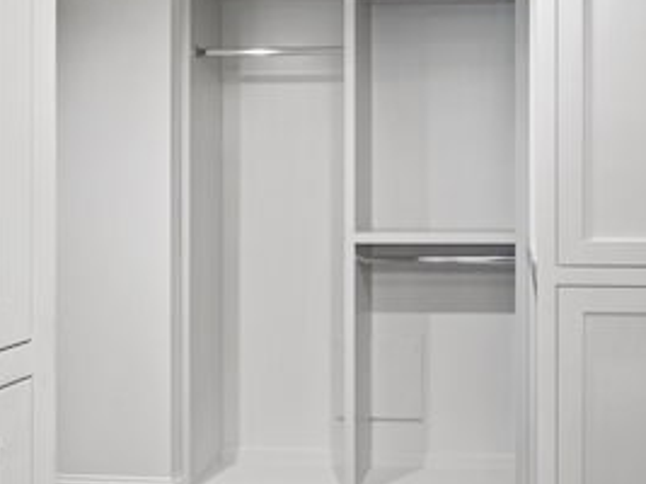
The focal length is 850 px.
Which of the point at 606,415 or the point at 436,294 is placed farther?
the point at 436,294

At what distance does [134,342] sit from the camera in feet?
12.2

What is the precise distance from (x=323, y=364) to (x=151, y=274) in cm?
89

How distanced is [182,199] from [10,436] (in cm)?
261

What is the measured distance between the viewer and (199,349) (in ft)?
12.8

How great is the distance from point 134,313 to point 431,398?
1351 millimetres

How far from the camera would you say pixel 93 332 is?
378cm

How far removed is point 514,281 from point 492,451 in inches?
31.0

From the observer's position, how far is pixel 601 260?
185 cm

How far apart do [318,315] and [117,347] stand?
87 cm

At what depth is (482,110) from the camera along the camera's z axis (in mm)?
3751

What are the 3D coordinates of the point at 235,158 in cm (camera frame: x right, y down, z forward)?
(-39, -40, 409)

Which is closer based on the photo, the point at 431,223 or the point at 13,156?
the point at 13,156

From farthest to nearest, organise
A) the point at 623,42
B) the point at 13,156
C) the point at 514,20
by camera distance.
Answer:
the point at 514,20
the point at 623,42
the point at 13,156

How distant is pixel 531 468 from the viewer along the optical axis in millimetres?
3237

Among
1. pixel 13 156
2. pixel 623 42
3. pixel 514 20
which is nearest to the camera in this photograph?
pixel 13 156

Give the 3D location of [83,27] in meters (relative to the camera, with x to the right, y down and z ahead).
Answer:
(-0.98, -0.90, 3.72)

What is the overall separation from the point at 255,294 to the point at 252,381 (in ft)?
1.34

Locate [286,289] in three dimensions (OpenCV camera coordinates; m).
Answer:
(-0.15, 0.21, 4.07)

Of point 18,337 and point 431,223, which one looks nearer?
point 18,337

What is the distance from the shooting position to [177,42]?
370 cm

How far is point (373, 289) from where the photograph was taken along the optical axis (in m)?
3.92

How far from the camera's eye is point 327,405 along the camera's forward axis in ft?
13.2
